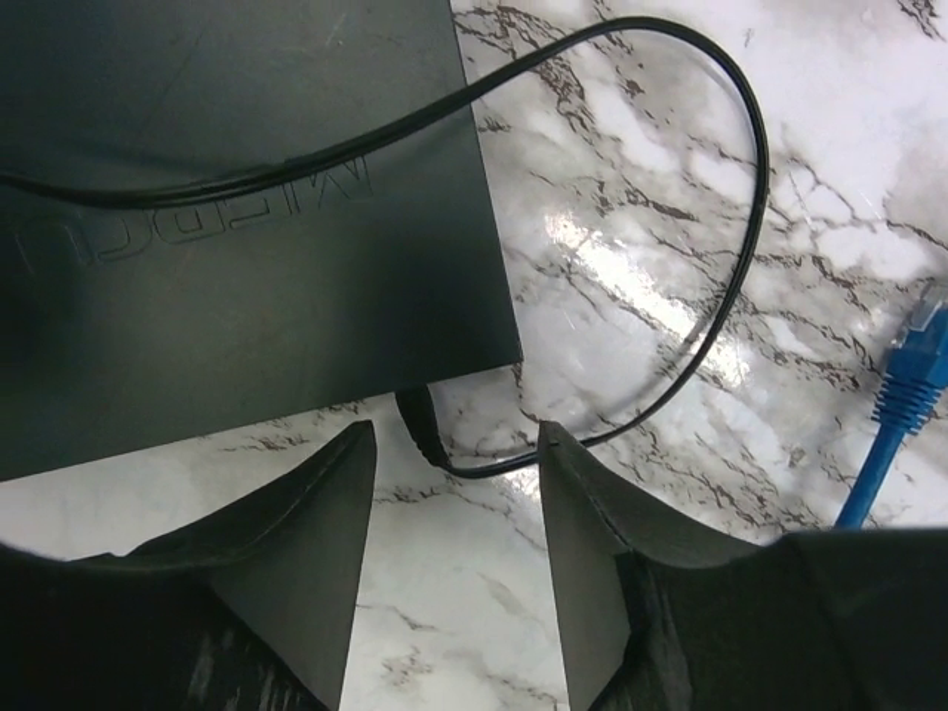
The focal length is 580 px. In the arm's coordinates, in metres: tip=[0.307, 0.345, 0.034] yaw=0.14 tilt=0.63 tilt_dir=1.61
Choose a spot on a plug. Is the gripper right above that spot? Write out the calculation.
Plug: pixel (419, 418)
Spot straight below the gripper: (452, 414)
Gap right in the picture ~ -0.009 m
Gap up in the picture ~ 0.002 m
Picture right, in the arm's axes = (cos(yaw), sin(yaw)) = (cos(0.14), sin(0.14)) = (0.990, 0.140)
Picture up, in the arm's axes = (-sin(yaw), cos(yaw)) = (-0.140, 0.990)
Move = gap right * picture right + gap up * picture up = -0.009 * (0.990, 0.140) + 0.002 * (-0.140, 0.990) = (-0.009, 0.001) m
New position = tip + move = (0.307, 0.345) + (-0.009, 0.001) = (0.298, 0.346) m
Length of the move = sqrt((-0.009)**2 + 0.001**2) = 0.009 m
Lined up (within 0.02 m)? 0.009 < 0.02, so yes
